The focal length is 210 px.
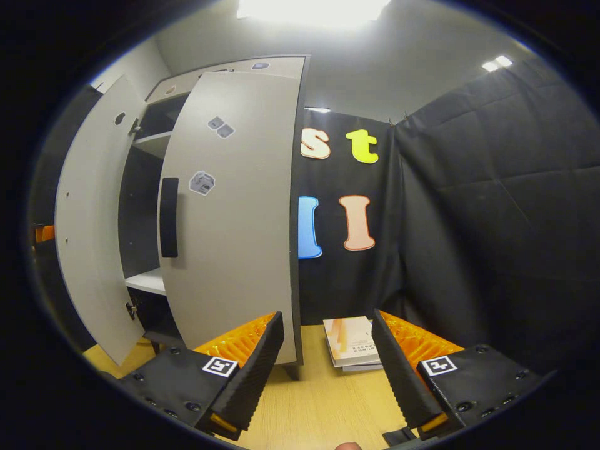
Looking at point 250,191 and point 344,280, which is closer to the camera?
point 250,191

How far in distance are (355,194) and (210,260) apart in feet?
2.603

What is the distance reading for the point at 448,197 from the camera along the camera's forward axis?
678 millimetres

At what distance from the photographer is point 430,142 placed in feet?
2.484

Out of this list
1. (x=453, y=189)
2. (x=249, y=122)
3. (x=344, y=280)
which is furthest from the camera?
(x=344, y=280)

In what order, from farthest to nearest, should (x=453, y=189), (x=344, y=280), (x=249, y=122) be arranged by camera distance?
(x=344, y=280), (x=453, y=189), (x=249, y=122)

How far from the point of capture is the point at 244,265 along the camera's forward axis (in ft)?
1.102

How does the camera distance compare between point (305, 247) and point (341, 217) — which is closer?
point (305, 247)

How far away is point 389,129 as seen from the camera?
106.0 cm

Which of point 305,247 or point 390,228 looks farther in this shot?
point 390,228

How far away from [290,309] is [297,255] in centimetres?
12.5

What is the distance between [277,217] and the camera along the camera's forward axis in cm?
35.2

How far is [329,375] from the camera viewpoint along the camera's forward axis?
433mm

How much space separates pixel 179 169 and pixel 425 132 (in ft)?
3.548

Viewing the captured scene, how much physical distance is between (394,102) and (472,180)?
3.125ft

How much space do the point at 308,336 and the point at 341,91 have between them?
1.622 meters

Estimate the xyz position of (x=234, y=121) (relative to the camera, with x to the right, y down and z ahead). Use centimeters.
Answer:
(-13.4, -22.4, 32.2)

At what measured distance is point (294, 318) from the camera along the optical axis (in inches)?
14.18

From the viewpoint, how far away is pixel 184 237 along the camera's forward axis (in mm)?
304

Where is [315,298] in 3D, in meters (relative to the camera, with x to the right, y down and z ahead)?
(0.065, 0.379, 0.849)

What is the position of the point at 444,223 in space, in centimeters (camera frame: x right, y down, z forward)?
(62.2, -1.2, 70.2)

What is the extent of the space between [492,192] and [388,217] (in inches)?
22.60

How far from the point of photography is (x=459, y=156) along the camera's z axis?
0.594m
